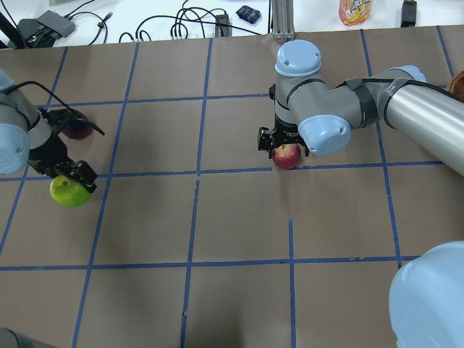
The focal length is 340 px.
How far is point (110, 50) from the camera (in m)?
1.098
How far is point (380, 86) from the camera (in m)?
0.540
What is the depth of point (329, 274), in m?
0.769
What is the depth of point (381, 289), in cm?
74.9
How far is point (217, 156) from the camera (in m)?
0.910
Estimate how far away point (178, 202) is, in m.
0.865
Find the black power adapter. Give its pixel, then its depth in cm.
(408, 19), 115.5 cm
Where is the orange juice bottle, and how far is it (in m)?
(351, 12), 1.152 m
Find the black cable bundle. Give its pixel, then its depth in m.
(221, 21), 1.186 m
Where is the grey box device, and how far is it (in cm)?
(53, 21), 124.1 cm
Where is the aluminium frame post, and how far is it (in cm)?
(283, 27), 102.8 cm
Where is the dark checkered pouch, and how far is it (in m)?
(250, 15), 1.209 m
